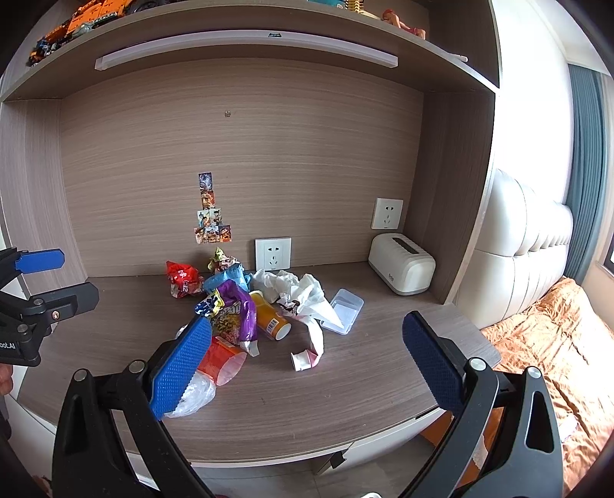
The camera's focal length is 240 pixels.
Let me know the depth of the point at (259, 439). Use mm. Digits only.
219
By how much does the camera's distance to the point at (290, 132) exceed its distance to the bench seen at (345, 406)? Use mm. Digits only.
166
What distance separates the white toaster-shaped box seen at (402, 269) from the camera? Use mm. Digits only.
488
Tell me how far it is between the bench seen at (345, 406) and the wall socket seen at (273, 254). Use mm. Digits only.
374
